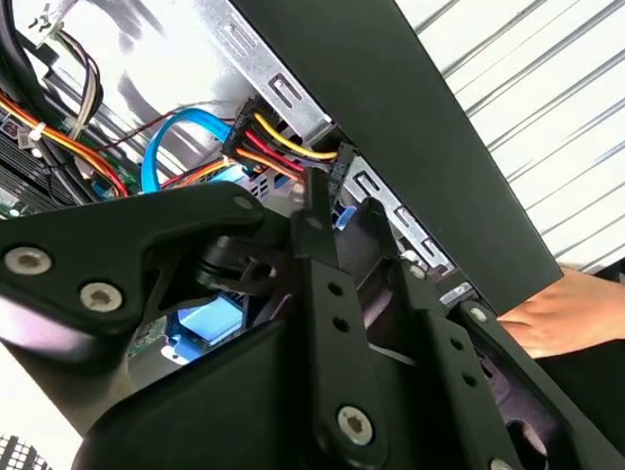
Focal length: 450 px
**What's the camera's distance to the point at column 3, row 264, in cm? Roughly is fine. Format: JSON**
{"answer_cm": 6}

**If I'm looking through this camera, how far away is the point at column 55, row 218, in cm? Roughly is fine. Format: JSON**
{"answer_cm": 8}

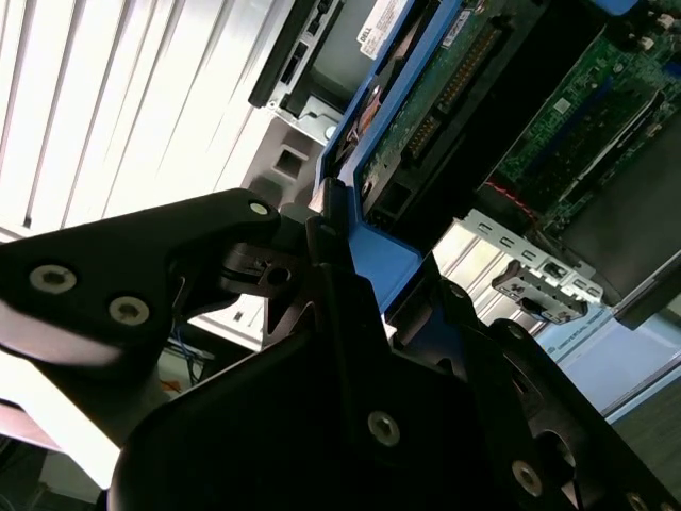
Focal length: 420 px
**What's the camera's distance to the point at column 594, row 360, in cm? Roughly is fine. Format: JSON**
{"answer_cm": 56}

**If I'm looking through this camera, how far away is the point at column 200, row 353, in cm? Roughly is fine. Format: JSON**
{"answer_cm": 141}

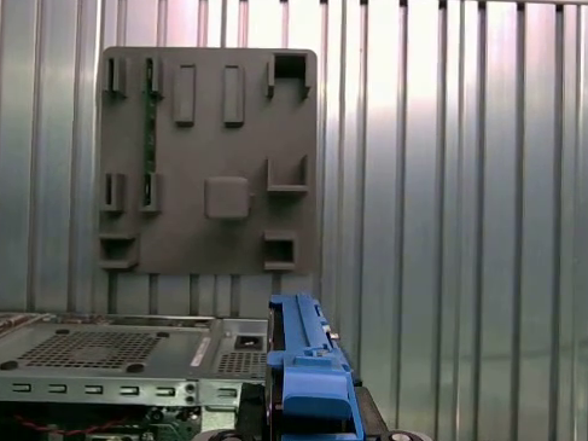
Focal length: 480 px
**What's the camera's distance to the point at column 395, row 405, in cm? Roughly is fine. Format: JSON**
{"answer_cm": 48}

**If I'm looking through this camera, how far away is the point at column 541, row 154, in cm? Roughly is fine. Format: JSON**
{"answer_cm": 48}

